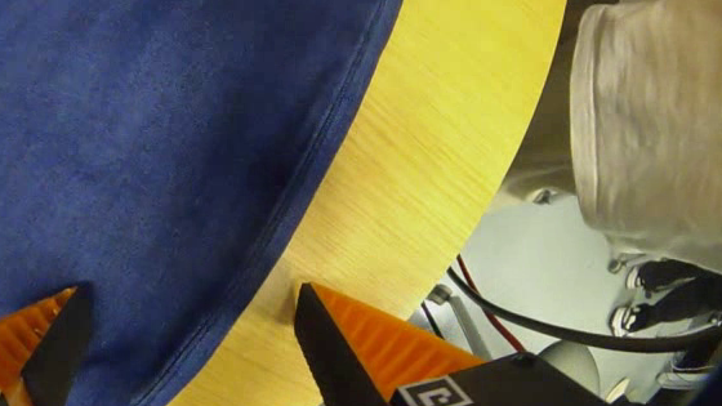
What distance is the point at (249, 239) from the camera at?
14.8 centimetres
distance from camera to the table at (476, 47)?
18.5 centimetres
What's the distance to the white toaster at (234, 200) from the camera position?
White toaster not visible
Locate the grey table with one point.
Not in the image
